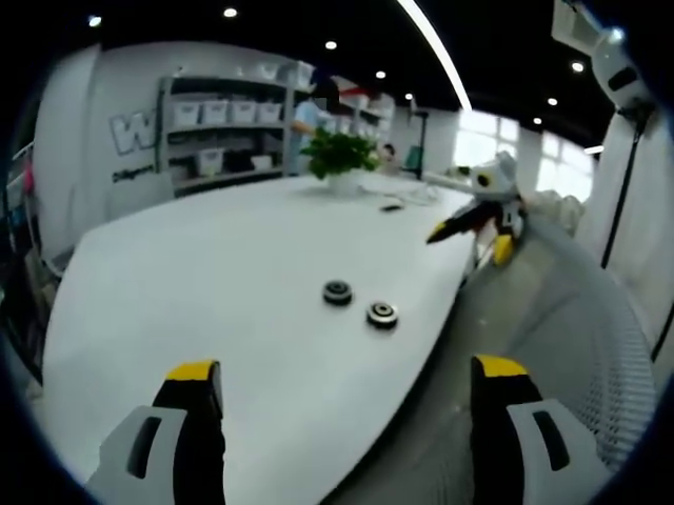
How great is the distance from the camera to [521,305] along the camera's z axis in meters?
0.178

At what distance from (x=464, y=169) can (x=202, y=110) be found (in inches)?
161.73

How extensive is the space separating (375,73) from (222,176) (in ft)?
12.275

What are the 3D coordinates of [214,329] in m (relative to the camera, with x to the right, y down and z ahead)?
(-0.163, 0.091, 0.243)

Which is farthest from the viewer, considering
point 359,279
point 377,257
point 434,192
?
point 434,192

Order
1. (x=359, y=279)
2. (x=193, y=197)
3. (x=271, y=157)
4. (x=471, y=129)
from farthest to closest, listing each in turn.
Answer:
(x=471, y=129)
(x=271, y=157)
(x=193, y=197)
(x=359, y=279)

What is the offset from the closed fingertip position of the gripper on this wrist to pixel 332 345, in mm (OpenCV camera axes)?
(-15, 43, 133)

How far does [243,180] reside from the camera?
8.238 feet

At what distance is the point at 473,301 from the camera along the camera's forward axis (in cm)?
30.7

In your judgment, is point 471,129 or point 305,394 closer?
point 305,394

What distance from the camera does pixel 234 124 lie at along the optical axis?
174.9 cm

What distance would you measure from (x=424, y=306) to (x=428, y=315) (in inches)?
0.83

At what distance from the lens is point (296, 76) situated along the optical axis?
79.38 inches

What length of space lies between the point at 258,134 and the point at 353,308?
296.3 centimetres

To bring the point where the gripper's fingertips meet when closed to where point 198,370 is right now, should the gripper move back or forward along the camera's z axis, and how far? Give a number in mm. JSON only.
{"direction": "back", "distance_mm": 36}

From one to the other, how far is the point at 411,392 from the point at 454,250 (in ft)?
1.351

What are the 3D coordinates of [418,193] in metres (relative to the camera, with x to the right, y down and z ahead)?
(0.441, -0.378, 1.205)

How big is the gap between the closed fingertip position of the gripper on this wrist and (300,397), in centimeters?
11.1

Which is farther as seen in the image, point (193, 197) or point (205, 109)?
point (205, 109)

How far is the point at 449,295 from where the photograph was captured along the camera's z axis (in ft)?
1.159

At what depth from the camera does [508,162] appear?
0.247 metres

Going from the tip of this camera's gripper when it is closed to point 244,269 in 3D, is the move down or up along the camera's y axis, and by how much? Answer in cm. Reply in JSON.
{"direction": "up", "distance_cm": 3.8}

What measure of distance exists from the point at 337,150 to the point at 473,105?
4.944m

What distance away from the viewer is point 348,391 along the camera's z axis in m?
0.194

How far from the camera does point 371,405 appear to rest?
0.181 metres

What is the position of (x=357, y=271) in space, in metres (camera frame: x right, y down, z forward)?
(0.027, 0.024, 0.401)
